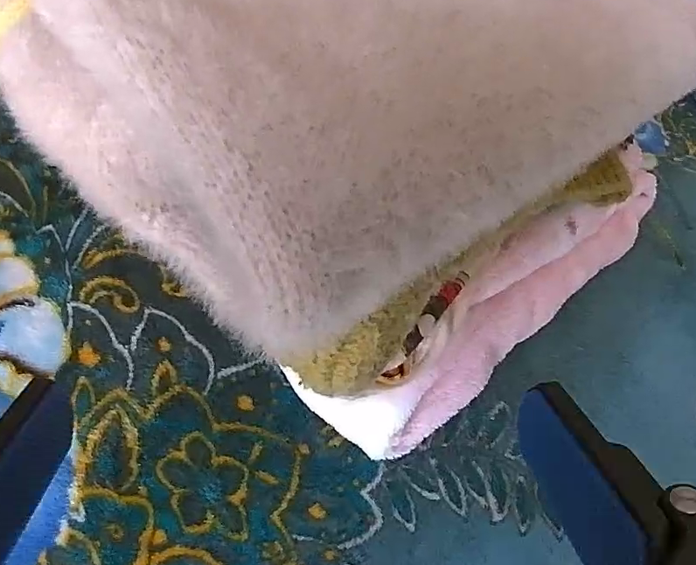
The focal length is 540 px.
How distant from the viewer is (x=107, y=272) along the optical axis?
238 mm

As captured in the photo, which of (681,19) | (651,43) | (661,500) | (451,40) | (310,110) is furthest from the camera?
(681,19)

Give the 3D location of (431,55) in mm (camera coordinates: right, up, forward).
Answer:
(19, 49, 110)

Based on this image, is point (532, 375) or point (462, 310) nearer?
point (462, 310)

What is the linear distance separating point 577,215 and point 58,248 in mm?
258

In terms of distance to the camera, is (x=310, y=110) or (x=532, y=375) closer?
(x=310, y=110)

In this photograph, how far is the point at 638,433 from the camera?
0.859 ft

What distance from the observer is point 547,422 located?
0.101m

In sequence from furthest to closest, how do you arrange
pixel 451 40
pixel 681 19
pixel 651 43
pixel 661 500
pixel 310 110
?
pixel 681 19
pixel 651 43
pixel 451 40
pixel 310 110
pixel 661 500

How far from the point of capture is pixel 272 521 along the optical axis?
0.198 meters

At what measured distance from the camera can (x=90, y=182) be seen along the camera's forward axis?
12.0 centimetres

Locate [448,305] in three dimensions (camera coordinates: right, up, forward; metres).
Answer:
(0.037, -0.009, 0.194)

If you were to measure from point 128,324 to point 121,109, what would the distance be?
0.156 meters

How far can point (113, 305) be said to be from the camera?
0.758ft

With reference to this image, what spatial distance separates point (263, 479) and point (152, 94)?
16.6cm

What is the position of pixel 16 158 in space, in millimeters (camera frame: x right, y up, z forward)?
(-187, 66, 256)

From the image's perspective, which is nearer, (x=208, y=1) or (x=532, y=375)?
(x=208, y=1)

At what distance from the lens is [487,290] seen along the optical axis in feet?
0.713

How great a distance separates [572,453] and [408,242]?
0.169 ft

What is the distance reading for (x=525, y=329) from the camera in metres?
0.257

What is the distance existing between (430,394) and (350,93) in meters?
0.147

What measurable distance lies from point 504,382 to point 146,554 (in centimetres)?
18.4

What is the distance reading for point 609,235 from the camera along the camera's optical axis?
312 mm
